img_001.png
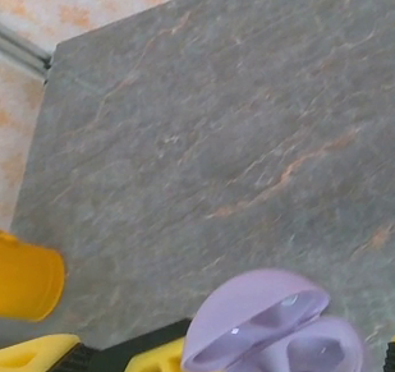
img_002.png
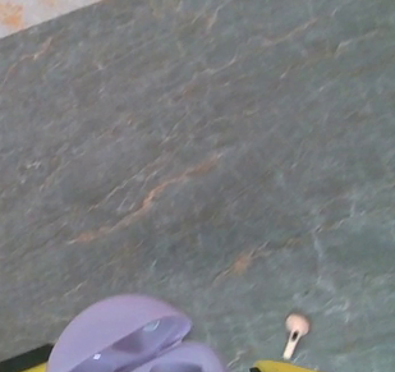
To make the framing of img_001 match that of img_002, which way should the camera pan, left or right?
right
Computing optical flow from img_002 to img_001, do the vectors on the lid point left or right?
right
